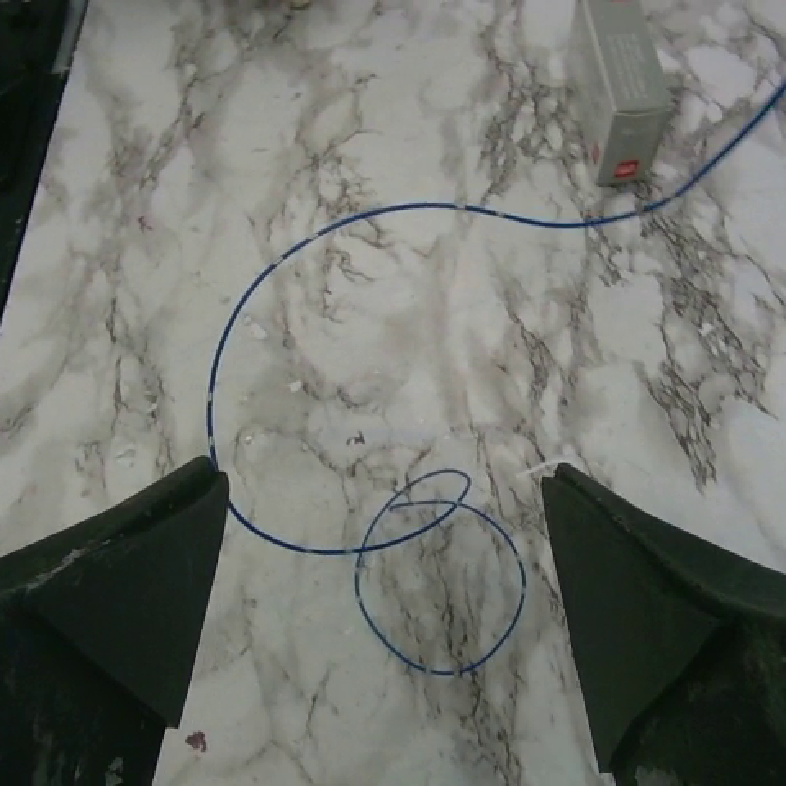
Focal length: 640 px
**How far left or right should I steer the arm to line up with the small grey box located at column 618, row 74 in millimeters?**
right: 124 millimeters

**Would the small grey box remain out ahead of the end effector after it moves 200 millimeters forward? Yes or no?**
yes

